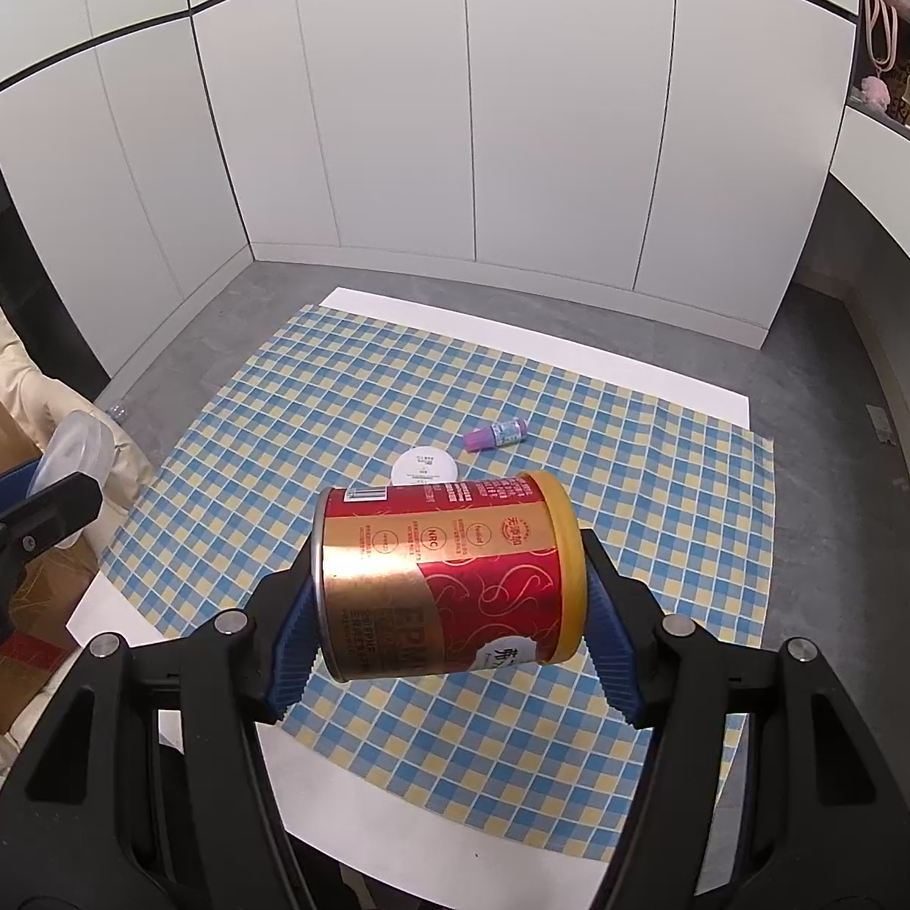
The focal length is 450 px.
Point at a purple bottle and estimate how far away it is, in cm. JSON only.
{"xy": [497, 434], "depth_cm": 40.4}
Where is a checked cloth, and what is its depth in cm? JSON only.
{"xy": [631, 484], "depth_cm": 38.0}
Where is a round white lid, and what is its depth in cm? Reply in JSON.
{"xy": [423, 464], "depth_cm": 38.9}
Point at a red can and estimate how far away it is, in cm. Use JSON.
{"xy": [448, 572], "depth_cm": 9.5}
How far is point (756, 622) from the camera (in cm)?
28.3
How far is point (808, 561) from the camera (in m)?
0.740
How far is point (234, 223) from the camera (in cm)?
143.4
